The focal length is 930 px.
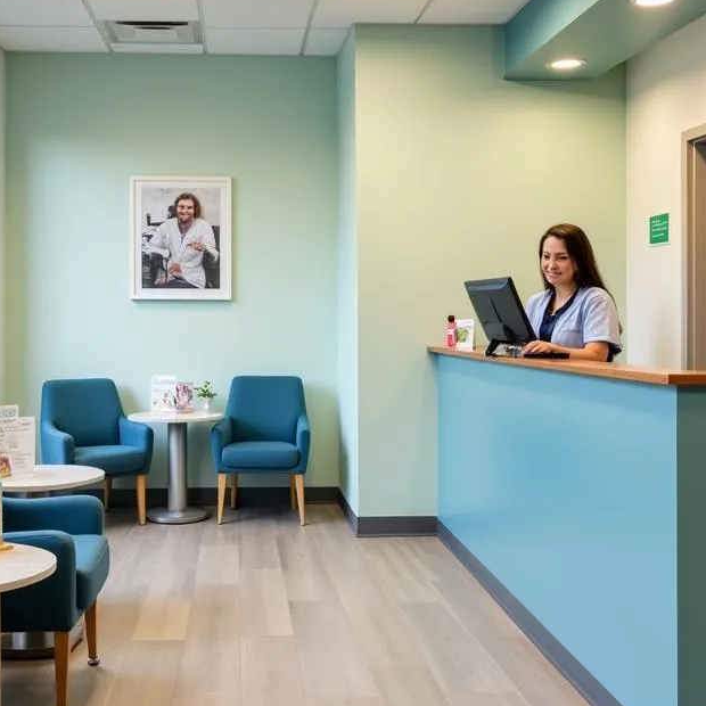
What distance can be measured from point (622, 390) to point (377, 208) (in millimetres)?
2625

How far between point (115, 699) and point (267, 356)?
3.14m

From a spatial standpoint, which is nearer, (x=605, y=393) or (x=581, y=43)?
(x=605, y=393)

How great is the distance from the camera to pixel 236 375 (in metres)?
5.81

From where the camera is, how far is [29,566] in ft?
7.65

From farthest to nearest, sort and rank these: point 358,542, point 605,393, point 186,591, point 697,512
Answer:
point 358,542
point 186,591
point 605,393
point 697,512

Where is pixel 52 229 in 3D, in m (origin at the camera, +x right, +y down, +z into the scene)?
(-1.85, -0.76, 5.63)

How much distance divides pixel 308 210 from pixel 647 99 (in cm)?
204

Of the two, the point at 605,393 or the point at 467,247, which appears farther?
the point at 467,247

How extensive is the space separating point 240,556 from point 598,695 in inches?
87.5

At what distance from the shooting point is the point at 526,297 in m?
5.14

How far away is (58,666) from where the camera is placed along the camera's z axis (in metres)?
2.70

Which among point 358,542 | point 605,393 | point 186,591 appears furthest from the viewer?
point 358,542

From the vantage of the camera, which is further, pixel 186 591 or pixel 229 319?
pixel 229 319

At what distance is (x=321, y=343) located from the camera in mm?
5883

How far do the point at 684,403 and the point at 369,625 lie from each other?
176 cm

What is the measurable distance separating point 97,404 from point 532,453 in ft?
9.79

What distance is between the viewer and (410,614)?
3.77m

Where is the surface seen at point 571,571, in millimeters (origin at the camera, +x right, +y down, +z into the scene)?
(702, 705, 3071)

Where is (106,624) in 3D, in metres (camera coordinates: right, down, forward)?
(-0.97, 1.06, 3.59)

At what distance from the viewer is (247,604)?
387cm

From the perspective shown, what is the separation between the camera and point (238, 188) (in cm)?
577

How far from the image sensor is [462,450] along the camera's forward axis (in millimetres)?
4608
